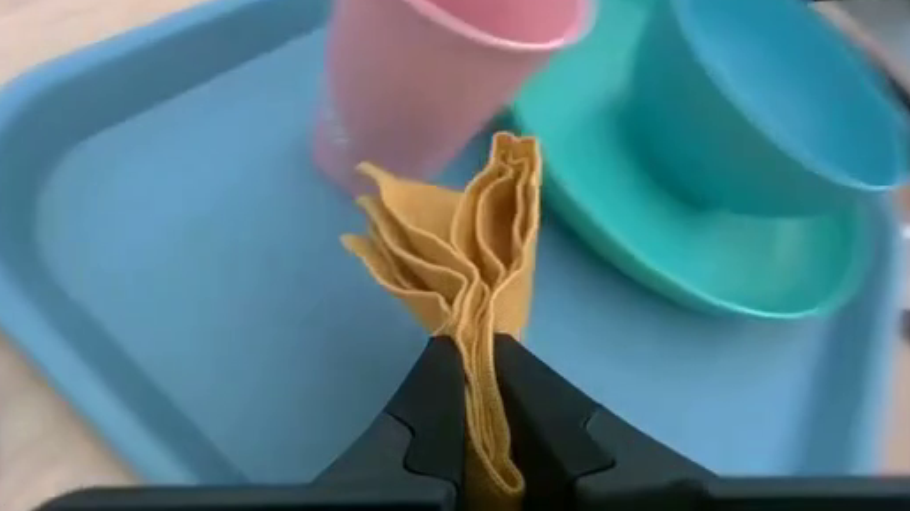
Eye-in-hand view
the cup located at x=803, y=119 - width: 0.130 m
camera-to-cup located at x=803, y=119 distance: 0.327 m
nearest to cam (the teal plate located at x=767, y=267|the yellow napkin): the yellow napkin
